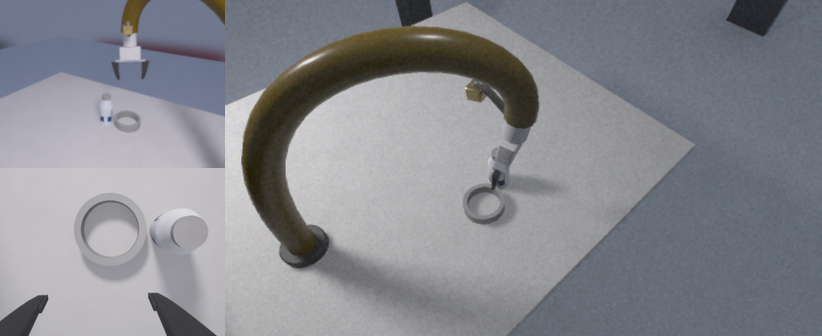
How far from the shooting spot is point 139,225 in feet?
0.93

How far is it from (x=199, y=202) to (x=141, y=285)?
5.44 inches

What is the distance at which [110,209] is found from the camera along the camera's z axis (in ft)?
1.01

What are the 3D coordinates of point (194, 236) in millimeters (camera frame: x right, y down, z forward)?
(72, -14, 198)

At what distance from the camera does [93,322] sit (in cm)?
32.7

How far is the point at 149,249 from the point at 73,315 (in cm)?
14.9

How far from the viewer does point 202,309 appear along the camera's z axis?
316 millimetres

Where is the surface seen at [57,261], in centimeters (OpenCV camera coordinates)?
(-8.0, 1.4, 32.0)

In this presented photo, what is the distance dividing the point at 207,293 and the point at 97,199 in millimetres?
199

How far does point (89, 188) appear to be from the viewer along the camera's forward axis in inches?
12.05

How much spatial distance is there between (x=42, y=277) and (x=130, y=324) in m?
0.15

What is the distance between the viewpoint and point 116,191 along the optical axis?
0.30m

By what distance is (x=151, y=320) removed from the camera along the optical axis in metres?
0.32

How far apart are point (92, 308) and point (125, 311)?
4.9cm

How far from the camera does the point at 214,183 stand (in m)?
0.30

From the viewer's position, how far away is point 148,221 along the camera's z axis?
1.006ft

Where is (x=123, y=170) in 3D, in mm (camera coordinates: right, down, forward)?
(15, -111, 301)
